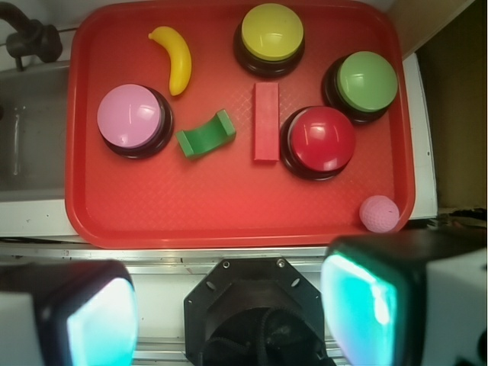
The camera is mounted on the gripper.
How far is it from the red-domed button at pixel (318, 140) over to the red tray at pixel (229, 216), in cm? -> 12.9 cm
Determine whether the pink ball is wider than 7 cm. Reply YES or NO. -> NO
Measure the straight-line distance from the small curved yellow toy banana at pixel (175, 59) to the pink-domed button at pixel (133, 118). I need it in cm. -> 8.6 cm
